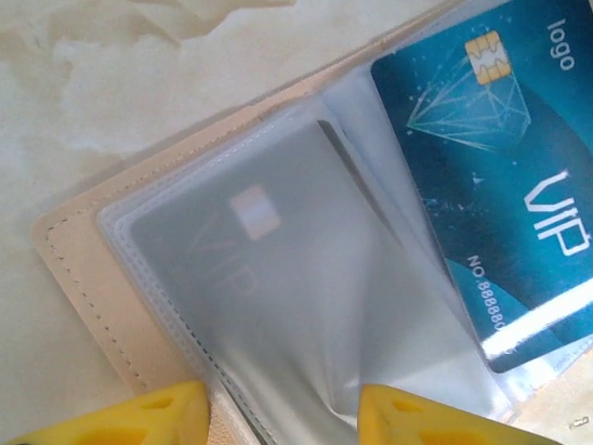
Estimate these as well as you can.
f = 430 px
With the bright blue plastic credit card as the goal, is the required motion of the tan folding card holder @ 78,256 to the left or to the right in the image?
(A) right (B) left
(A)
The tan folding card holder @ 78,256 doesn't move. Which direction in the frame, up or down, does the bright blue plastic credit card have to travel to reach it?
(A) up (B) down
(B)
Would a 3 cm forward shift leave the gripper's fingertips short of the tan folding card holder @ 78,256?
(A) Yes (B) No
(B)
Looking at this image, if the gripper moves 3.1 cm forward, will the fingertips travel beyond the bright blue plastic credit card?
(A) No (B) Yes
(A)
